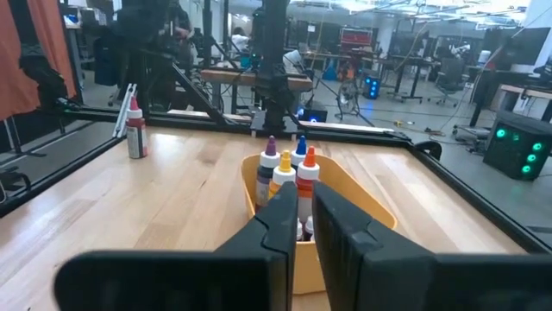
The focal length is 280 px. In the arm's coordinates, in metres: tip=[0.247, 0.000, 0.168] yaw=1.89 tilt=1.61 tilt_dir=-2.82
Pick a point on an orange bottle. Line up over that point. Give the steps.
Orange bottle: at (285, 172)
Where the gripper would land: below the image
Error right in the image ≈ 0.007 m
Error up in the image ≈ 0.213 m
Image right, in the arm's axes = (cos(yaw), sin(yaw)) = (cos(1.89), sin(1.89)) = (-0.314, 0.949)
Image up, in the arm's axes = (-sin(yaw), cos(yaw)) = (-0.949, -0.314)
Move = error right · image right + error up · image up = 0.007 · (-0.314, 0.949) + 0.213 · (-0.949, -0.314) = (-0.204, -0.060) m
Target = tip + move = (0.247, 0.000) + (-0.204, -0.060) = (0.043, -0.060) m
Length of the move = √((-0.204)² + (-0.060)²) = 0.213 m
Lined up to begin with (within 0.02 m)? 0.213 ≥ 0.02, so no
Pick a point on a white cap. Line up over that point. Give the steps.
White cap: at (269, 162)
Where the gripper would land: below the image
Error right in the image ≈ -0.012 m
Error up in the image ≈ 0.244 m
Image right, in the arm's axes = (cos(yaw), sin(yaw)) = (cos(1.89), sin(1.89)) = (-0.314, 0.949)
Image up, in the arm's axes = (-sin(yaw), cos(yaw)) = (-0.949, -0.314)
Move = error right · image right + error up · image up = -0.012 · (-0.314, 0.949) + 0.244 · (-0.949, -0.314) = (-0.228, -0.088) m
Target = tip + move = (0.247, 0.000) + (-0.228, -0.088) = (0.019, -0.088) m
Length of the move = √((-0.228)² + (-0.088)²) = 0.244 m
Lined up to begin with (within 0.02 m)? 0.244 ≥ 0.02, so no
